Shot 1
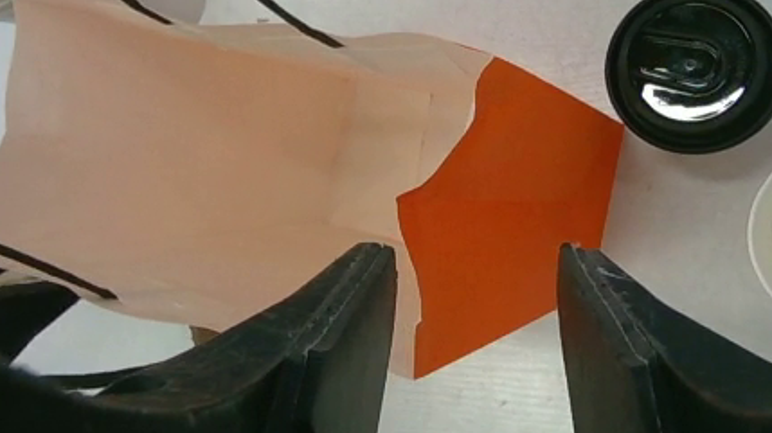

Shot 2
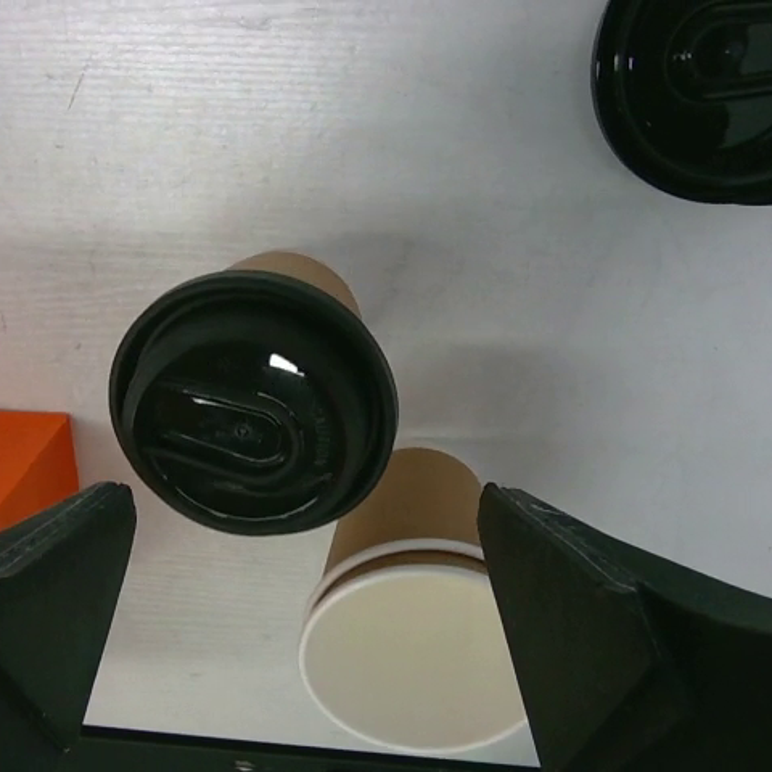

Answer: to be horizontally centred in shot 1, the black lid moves left.
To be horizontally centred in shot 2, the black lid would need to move right.
